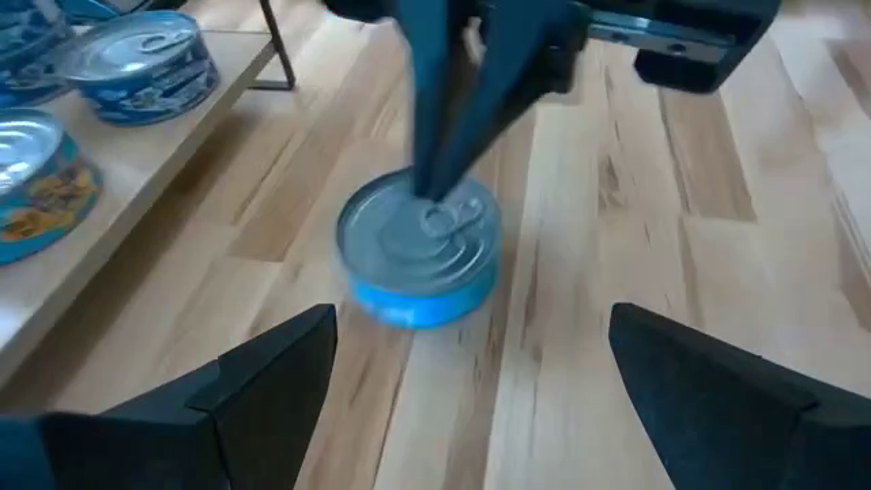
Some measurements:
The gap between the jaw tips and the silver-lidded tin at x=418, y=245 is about 9.2 cm.
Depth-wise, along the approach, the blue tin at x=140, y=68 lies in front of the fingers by 18.1 cm.
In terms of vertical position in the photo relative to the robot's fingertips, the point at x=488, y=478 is further down.
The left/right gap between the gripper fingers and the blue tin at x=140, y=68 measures 18.6 cm left.
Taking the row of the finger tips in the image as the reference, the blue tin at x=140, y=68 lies above it.
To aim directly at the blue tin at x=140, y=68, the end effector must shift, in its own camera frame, up.
